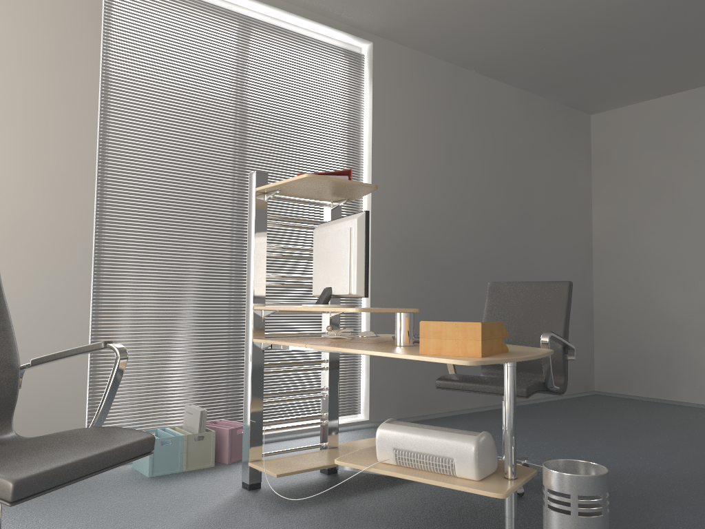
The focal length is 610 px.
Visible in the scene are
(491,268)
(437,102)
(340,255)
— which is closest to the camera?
(340,255)

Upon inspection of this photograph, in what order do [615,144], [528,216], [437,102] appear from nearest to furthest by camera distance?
[437,102] < [528,216] < [615,144]

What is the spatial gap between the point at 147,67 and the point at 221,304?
1516 millimetres

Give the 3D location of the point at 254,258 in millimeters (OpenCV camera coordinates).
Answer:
(-486, -29, 3022)

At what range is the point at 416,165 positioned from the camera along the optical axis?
4952 mm

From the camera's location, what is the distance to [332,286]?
2.78 meters

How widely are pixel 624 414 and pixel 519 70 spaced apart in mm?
3114

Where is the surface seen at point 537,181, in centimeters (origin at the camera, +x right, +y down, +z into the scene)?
(181, -81, 597)

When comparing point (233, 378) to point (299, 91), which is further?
point (299, 91)

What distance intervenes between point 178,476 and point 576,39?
13.8ft

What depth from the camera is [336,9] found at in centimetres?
434

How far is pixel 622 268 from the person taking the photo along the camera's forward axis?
20.6ft

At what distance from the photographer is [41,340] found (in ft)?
10.5

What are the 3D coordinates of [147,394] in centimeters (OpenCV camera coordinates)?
(-121, 76, 359)

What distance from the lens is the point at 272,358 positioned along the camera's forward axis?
13.5 ft

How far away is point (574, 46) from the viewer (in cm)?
490

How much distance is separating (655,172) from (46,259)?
549 centimetres

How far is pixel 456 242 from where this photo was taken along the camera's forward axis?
521cm

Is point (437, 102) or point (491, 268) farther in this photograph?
point (491, 268)

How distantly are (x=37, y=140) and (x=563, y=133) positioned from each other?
195 inches

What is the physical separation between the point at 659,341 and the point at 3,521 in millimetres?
5606

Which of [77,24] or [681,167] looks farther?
[681,167]

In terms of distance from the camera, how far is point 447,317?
5103 millimetres
